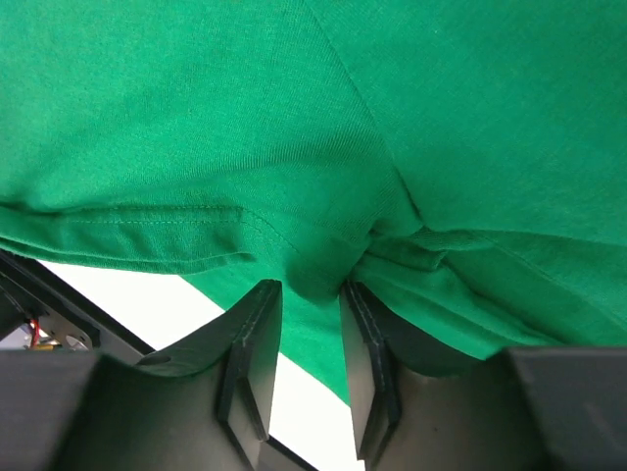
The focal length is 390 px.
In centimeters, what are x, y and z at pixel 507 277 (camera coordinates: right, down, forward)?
(6.2, 1.4, 12.1)

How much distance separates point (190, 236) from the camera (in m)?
0.155

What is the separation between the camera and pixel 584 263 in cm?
10.4

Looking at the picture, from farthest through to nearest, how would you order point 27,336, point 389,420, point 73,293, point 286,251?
point 27,336 → point 73,293 → point 286,251 → point 389,420

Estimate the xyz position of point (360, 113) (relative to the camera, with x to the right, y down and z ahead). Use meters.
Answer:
(0.013, -0.032, 0.101)

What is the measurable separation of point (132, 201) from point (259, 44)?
0.089m

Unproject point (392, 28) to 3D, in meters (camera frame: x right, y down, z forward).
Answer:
(0.018, -0.046, 0.086)

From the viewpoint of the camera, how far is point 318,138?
109 millimetres

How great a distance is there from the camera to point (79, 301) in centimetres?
31.4

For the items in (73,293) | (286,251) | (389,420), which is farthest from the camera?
(73,293)

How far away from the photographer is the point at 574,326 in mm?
122

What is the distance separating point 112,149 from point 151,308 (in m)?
0.151

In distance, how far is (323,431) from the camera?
249 mm

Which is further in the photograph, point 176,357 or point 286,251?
point 286,251

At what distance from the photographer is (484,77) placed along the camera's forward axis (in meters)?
0.086

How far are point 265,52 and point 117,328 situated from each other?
0.947 ft

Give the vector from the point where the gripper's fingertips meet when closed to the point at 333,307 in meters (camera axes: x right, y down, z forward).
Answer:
(0.012, 0.012, 0.012)

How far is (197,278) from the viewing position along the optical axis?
19.2 cm

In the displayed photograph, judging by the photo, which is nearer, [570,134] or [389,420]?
[389,420]

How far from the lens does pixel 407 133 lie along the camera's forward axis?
0.327 ft

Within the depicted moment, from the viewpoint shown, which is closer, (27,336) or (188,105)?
(188,105)

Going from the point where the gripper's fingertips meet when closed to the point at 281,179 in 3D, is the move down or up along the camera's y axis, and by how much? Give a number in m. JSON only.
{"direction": "up", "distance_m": 0.036}

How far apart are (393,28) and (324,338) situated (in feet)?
0.431

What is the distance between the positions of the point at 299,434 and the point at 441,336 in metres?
0.168

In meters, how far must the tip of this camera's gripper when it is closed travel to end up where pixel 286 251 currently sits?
0.014

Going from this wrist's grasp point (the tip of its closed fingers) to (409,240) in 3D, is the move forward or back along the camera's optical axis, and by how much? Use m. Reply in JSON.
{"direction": "back", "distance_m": 0.021}

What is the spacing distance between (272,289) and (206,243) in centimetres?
4.3
